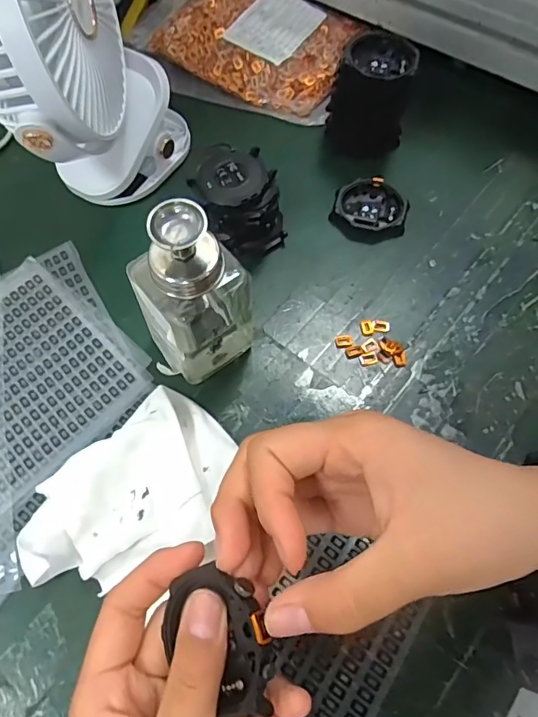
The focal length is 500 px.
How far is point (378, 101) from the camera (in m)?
0.353
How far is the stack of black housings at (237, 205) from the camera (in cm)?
35.3
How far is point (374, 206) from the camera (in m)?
0.365
